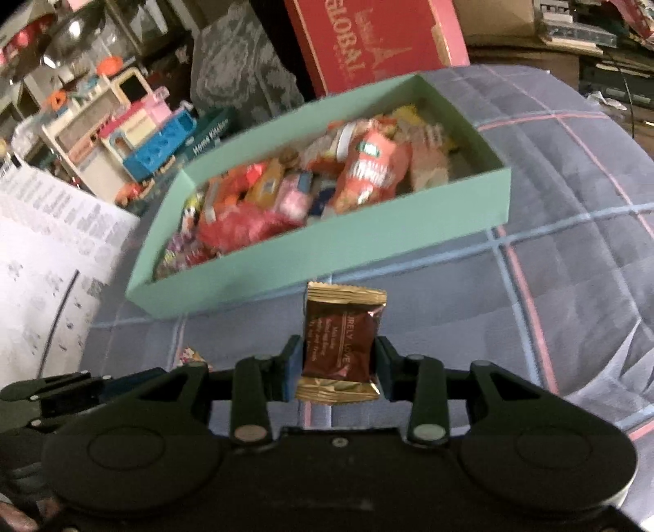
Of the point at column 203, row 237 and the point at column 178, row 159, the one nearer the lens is the point at column 203, row 237.
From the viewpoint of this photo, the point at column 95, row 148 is 68.9 centimetres away.
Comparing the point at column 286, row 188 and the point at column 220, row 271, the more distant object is the point at column 286, row 188.
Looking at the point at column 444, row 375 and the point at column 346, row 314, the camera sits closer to the point at column 444, row 375.
